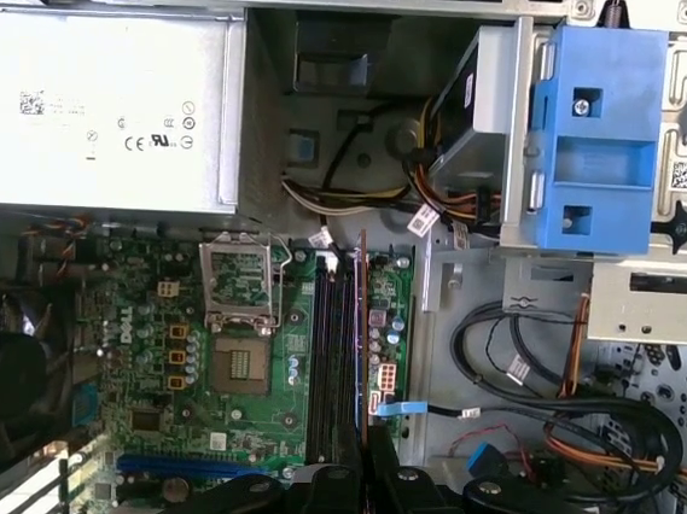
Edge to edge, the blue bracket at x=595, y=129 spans 4.5 centimeters.
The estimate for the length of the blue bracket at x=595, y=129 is 8.1 centimeters.
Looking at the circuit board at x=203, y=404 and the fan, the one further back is the circuit board.
